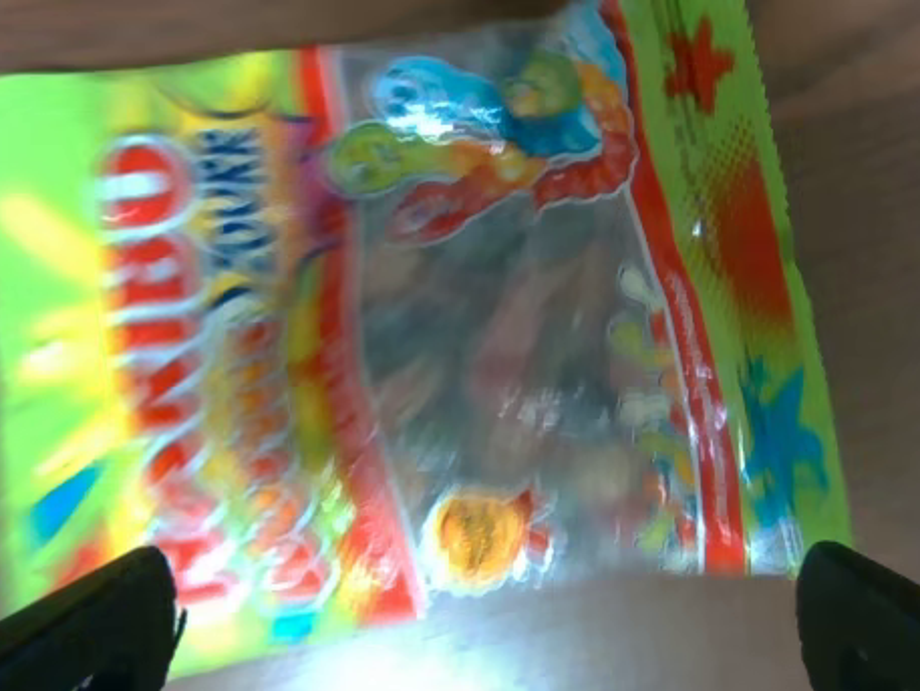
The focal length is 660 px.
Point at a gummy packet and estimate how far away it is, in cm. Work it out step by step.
Pixel: (393, 339)
Opposite edges: (355, 45), (426, 601)
Span in pixels = sqrt((426 - 355)^2 + (601 - 45)^2) = 561 px
Actual span ≈ 12.7 cm
Distance = focal length * actual span / span in pixels = 660 * 12.7 / 561 = 14.9 cm
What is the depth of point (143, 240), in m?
0.149
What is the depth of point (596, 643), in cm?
15.8
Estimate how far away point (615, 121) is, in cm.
13.8
